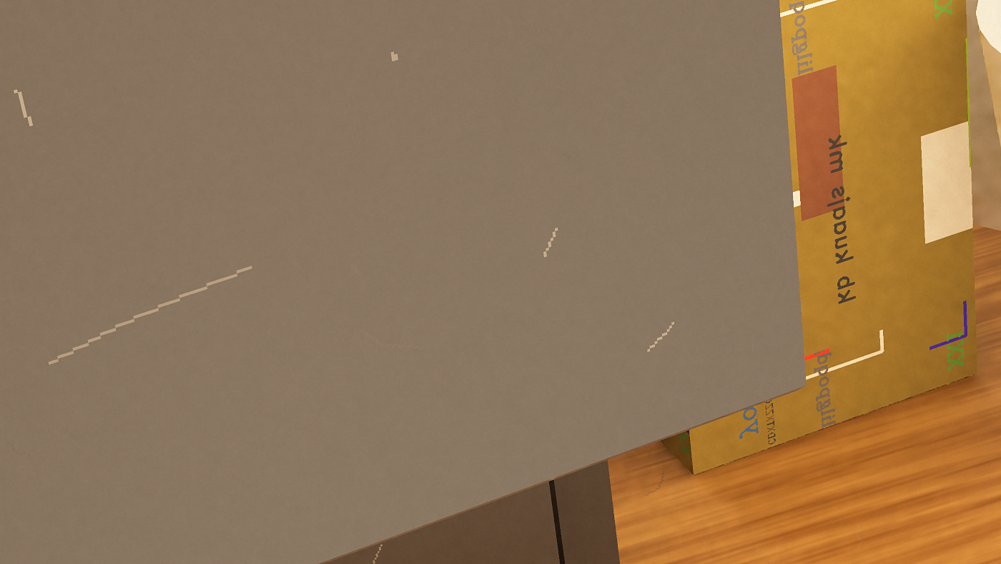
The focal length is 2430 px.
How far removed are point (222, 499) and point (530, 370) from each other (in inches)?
1.61

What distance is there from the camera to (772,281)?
0.308 meters

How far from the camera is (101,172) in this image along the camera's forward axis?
0.262 meters

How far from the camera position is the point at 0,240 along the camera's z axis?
260 millimetres

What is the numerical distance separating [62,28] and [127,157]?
0.017m

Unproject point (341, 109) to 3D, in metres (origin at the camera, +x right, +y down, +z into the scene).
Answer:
(-0.018, -0.019, 0.271)

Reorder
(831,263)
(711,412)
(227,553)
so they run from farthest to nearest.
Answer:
1. (831,263)
2. (711,412)
3. (227,553)

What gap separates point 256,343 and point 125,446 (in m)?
0.019

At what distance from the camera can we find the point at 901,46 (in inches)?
19.05

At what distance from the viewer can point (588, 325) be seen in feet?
0.978

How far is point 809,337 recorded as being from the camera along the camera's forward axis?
19.89 inches

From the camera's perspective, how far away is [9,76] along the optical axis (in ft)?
0.831

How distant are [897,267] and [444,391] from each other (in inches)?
9.17

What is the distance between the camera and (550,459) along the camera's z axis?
11.97 inches

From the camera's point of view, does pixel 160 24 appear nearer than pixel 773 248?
Yes

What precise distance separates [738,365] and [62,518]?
0.291ft

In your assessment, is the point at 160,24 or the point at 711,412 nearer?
the point at 160,24

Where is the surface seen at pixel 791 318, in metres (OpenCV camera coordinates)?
(0.037, 0.005, 0.311)

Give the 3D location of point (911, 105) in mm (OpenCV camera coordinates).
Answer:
(83, -36, 491)

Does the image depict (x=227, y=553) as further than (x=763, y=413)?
No

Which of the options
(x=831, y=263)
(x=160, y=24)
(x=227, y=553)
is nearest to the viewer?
(x=160, y=24)

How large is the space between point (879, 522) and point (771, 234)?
0.639 feet

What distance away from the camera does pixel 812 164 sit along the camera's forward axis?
48.7 cm
